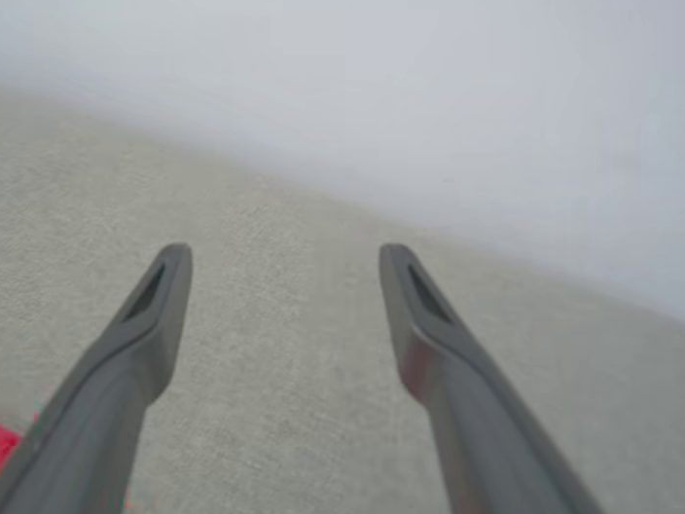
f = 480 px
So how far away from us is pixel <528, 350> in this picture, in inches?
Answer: The camera is 14.5 in from pixel <528, 350>.
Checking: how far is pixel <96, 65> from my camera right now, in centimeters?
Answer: About 60.0 cm from the camera.
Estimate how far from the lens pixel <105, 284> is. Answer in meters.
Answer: Pixel <105, 284> sits about 0.310 m away.
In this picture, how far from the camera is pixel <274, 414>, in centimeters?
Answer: It's roughly 27.6 cm from the lens.
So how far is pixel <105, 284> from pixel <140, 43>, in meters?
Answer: Looks like 0.399 m.
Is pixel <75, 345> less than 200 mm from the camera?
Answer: No.
